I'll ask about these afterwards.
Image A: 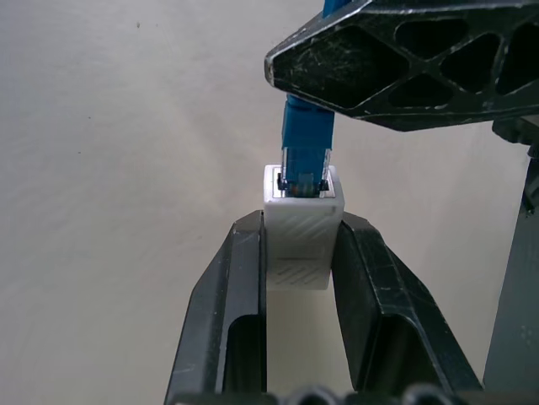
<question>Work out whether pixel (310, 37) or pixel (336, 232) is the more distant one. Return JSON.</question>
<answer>{"estimate": "pixel (336, 232)"}</answer>
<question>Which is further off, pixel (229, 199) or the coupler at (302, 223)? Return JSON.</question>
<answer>{"estimate": "pixel (229, 199)"}</answer>
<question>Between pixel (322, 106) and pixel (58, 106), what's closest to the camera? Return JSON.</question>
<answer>{"estimate": "pixel (322, 106)"}</answer>
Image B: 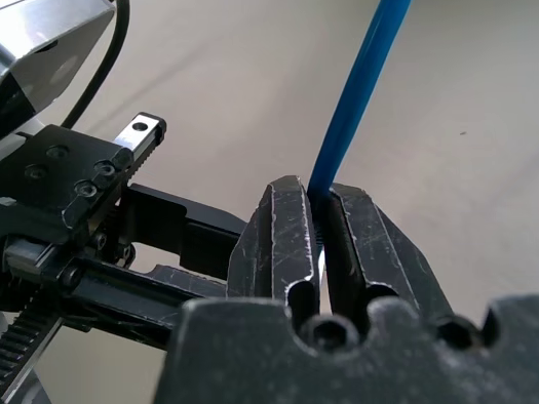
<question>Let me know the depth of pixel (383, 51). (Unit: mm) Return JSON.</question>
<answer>{"estimate_mm": 72}</answer>
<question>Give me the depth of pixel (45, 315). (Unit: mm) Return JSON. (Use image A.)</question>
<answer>{"estimate_mm": 85}</answer>
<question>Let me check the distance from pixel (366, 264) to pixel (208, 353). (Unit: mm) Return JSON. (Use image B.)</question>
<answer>{"estimate_mm": 31}</answer>
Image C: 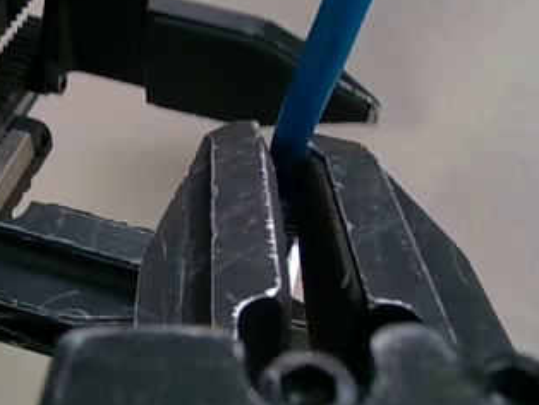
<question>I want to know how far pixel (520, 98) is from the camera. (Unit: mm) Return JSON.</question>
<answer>{"estimate_mm": 160}</answer>
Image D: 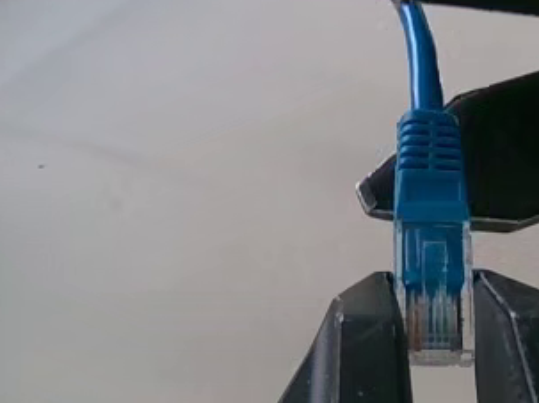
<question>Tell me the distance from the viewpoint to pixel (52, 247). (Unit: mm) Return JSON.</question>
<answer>{"estimate_mm": 253}</answer>
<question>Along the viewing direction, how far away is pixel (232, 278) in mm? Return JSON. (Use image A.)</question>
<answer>{"estimate_mm": 68}</answer>
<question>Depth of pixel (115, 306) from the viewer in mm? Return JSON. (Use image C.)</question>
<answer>{"estimate_mm": 100}</answer>
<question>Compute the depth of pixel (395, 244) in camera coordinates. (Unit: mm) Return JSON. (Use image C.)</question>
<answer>{"estimate_mm": 72}</answer>
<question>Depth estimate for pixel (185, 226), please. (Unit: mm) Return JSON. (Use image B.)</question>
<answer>{"estimate_mm": 137}</answer>
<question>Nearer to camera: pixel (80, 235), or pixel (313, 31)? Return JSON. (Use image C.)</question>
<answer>{"estimate": "pixel (313, 31)"}</answer>
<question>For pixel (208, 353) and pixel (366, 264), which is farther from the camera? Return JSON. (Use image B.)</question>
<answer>{"estimate": "pixel (366, 264)"}</answer>
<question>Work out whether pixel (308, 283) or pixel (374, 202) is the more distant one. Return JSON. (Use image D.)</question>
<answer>{"estimate": "pixel (308, 283)"}</answer>
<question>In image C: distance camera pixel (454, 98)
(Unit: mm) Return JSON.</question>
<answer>{"estimate_mm": 167}</answer>
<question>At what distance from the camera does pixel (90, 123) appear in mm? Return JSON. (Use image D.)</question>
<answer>{"estimate_mm": 319}</answer>
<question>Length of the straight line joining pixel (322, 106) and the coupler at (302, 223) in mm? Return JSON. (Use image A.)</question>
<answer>{"estimate_mm": 31}</answer>
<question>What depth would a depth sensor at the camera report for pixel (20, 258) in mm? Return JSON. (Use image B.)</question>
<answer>{"estimate_mm": 105}</answer>
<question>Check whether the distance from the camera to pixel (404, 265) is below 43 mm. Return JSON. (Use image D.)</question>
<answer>{"estimate": false}</answer>
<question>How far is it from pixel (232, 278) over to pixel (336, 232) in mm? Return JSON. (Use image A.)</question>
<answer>{"estimate_mm": 33}</answer>
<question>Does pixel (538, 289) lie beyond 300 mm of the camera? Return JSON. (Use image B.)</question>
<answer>{"estimate": false}</answer>
